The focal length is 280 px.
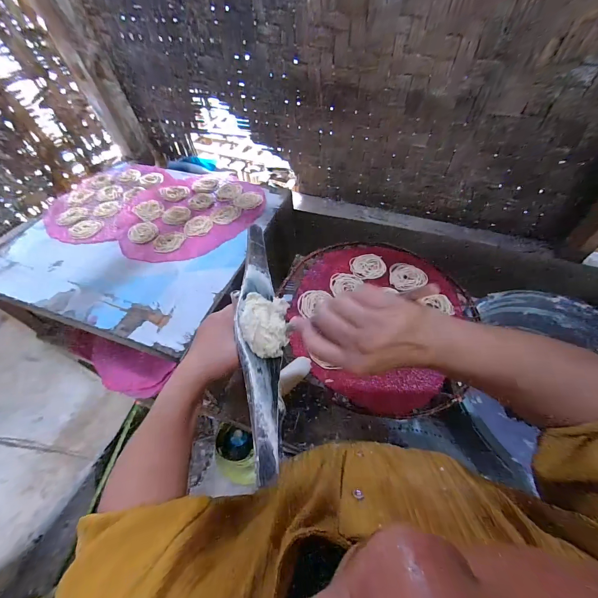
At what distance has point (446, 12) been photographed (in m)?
0.527

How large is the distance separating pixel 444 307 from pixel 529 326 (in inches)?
10.52

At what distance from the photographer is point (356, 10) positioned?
575 millimetres

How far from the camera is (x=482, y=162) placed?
0.720 metres

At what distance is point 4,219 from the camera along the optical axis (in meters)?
0.870

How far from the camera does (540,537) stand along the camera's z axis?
19.8 cm

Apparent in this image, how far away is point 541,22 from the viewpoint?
493mm

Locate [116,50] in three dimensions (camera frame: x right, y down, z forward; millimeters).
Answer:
(-563, -765, 862)

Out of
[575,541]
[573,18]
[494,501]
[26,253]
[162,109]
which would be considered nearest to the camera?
[575,541]

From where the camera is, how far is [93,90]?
35.62 inches

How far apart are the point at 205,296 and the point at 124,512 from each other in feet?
1.172

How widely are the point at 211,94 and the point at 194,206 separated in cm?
43.0

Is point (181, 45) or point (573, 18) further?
point (181, 45)

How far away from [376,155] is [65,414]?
1419 mm

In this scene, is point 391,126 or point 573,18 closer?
point 573,18

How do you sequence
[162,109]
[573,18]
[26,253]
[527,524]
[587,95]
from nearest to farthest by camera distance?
[527,524]
[573,18]
[587,95]
[26,253]
[162,109]

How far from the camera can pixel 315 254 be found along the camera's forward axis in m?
0.651

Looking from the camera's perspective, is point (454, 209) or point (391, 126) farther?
point (454, 209)

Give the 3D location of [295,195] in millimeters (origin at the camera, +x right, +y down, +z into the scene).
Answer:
(-13, -359, 970)

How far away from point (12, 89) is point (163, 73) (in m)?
0.421

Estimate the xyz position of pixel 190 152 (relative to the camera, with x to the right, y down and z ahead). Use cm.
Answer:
(-42.2, -56.8, 108.8)

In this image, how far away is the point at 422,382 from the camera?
1.487 feet

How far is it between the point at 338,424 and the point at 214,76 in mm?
1016
